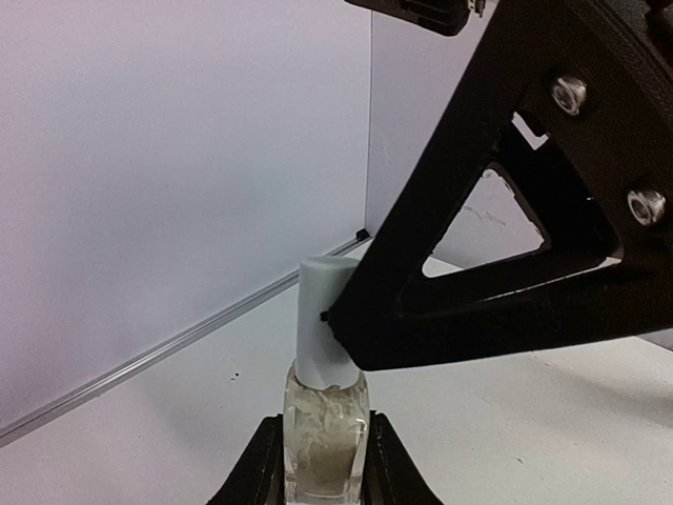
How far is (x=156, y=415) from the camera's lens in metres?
0.371

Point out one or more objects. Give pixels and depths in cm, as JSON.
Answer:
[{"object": "polish bottle", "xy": [324, 442], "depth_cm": 7.4}]

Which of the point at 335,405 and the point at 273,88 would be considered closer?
the point at 335,405

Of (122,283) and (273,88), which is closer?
(122,283)

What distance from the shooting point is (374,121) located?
73.9 centimetres

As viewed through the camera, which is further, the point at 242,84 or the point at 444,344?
the point at 242,84

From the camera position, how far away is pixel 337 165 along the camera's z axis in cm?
70.9

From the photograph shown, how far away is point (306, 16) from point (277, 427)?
0.616 m

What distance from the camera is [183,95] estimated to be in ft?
1.368

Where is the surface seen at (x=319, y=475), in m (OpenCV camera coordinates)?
(-0.002, 0.053, 0.072)

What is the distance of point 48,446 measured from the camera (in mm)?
297

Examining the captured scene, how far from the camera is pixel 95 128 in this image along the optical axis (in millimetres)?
343

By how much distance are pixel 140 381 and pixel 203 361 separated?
95 mm

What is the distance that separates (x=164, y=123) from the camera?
0.412 metres

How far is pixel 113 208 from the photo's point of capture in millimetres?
393

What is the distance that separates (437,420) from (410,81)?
0.599 metres

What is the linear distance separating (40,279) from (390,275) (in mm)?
451

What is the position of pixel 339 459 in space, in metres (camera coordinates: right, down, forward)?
(0.003, 0.049, 0.073)
